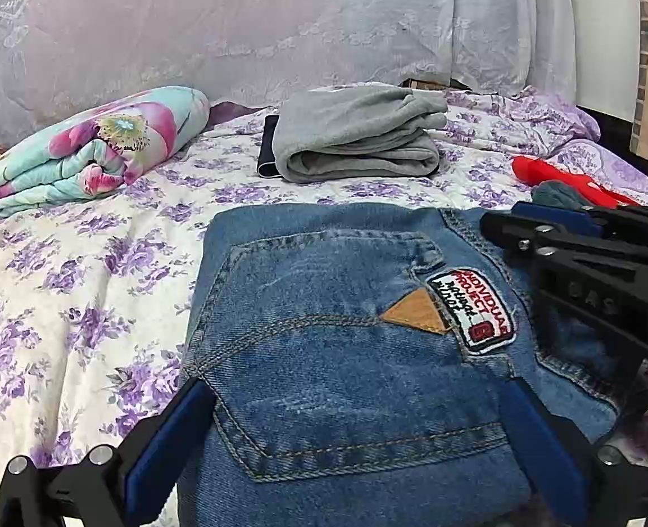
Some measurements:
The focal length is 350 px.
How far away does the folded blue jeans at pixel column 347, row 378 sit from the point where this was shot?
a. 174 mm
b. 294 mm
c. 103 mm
c.
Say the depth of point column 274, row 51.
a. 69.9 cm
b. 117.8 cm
a.
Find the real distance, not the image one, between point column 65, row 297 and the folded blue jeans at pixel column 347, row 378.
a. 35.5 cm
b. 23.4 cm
b.
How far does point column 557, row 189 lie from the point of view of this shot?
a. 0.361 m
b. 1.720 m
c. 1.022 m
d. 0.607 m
a.
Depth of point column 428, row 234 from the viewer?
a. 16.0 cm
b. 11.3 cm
a.
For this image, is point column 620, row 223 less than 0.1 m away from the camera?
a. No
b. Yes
a.
